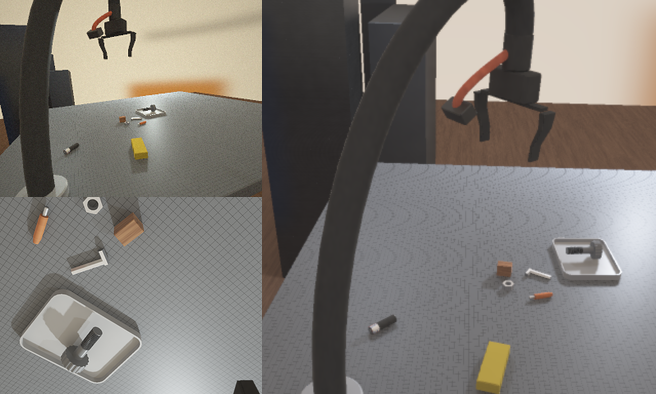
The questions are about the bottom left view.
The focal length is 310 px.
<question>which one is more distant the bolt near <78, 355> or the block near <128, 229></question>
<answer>The bolt sits farther back.</answer>
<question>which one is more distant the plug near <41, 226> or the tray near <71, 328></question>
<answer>The tray sits farther back.</answer>
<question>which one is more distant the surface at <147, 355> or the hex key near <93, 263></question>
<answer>The surface at <147, 355> sits farther back.</answer>
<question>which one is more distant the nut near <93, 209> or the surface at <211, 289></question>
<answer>The surface at <211, 289> sits farther back.</answer>
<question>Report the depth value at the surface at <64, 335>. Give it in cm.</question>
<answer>I'd estimate 44.8cm.</answer>
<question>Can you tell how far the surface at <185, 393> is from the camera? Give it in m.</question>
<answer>Approximately 0.533m.</answer>
